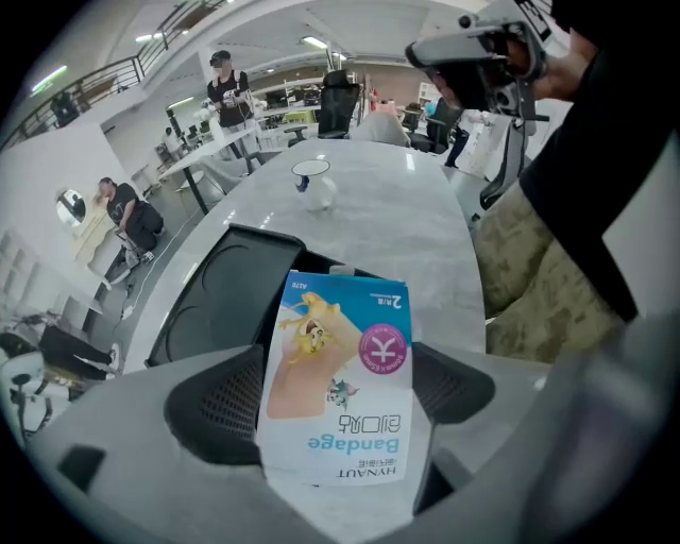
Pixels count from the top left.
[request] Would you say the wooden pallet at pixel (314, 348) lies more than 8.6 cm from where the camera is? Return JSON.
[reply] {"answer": null}
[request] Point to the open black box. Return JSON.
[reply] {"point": [230, 298]}
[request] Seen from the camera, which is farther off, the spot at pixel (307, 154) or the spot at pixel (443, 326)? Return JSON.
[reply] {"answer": "spot at pixel (307, 154)"}
